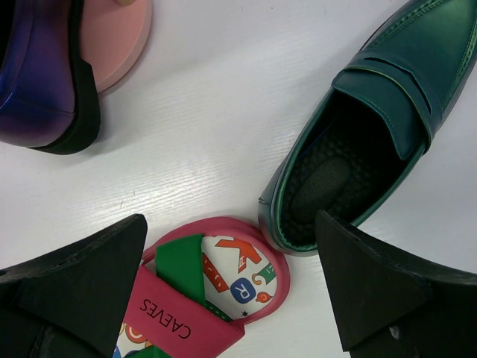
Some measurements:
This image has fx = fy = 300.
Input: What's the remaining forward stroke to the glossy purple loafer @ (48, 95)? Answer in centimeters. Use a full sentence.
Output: The along-axis distance from the fingertips to the glossy purple loafer @ (48, 95) works out to 12.1 cm.
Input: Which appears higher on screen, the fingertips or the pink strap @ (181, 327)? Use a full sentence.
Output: In the picture, the fingertips appear higher than the pink strap @ (181, 327).
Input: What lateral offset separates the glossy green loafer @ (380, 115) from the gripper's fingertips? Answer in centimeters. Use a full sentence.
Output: I need to move sideways to line up with the glossy green loafer @ (380, 115), and the move is 9.9 cm right.
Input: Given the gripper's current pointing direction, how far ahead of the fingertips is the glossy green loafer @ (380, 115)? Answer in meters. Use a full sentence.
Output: The forward distance from the fingertips along the gripper's axis to the glossy green loafer @ (380, 115) is 0.078 m.
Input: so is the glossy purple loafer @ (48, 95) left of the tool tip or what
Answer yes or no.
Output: Yes.
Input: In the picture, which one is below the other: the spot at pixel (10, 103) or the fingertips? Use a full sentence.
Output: The fingertips appear below the spot at pixel (10, 103) in the picture.
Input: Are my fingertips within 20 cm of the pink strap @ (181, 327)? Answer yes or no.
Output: Yes.
